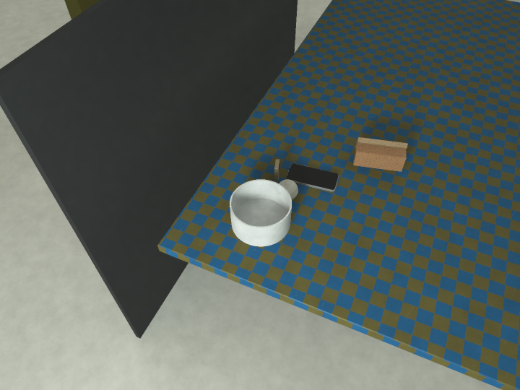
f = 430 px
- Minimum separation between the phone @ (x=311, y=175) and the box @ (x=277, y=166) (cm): 2.0
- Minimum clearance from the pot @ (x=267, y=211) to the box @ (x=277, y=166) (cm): 6.0
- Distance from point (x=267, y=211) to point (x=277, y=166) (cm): 12.8
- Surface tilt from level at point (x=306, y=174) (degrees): 0
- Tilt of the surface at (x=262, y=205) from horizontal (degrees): 0
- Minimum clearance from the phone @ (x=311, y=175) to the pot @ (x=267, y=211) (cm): 8.2
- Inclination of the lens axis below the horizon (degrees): 50
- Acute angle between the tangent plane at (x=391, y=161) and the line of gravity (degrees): 0
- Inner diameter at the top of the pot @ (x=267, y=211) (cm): 14.5
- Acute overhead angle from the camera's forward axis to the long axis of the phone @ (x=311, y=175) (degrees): 71
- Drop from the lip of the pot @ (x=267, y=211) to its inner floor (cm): 7.2
